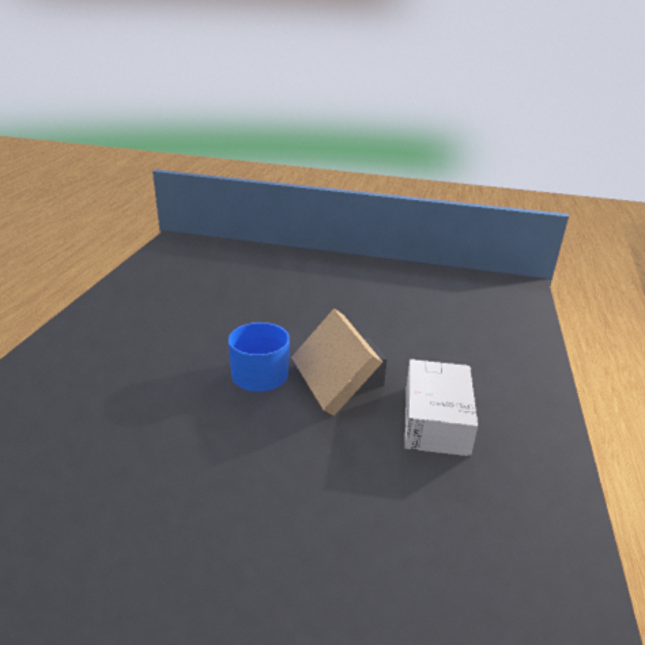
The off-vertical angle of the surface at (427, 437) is 0 degrees.
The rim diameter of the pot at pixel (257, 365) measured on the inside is 10.4 cm.
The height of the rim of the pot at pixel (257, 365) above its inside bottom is 7.6 cm.
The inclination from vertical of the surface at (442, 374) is 90 degrees.
